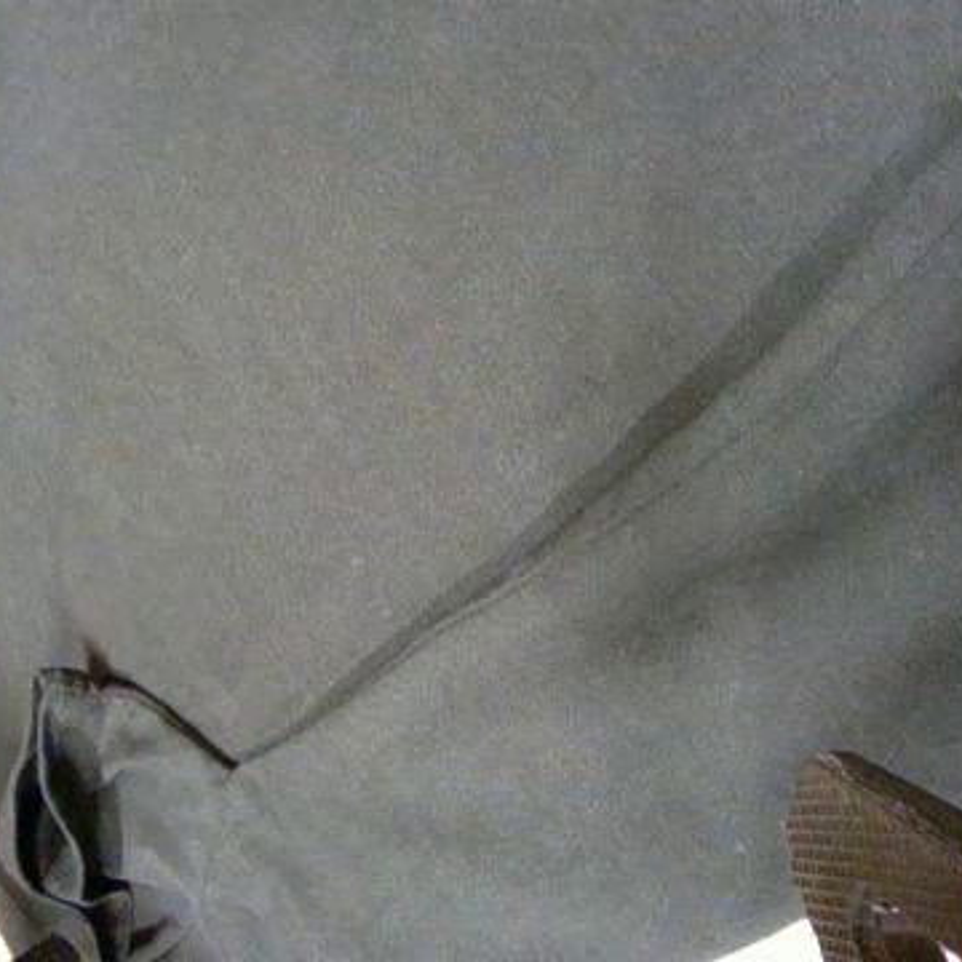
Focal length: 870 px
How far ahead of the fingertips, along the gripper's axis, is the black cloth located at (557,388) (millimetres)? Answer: 131 mm
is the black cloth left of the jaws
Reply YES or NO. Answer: NO
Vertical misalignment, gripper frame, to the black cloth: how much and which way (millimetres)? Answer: Up: 3 mm
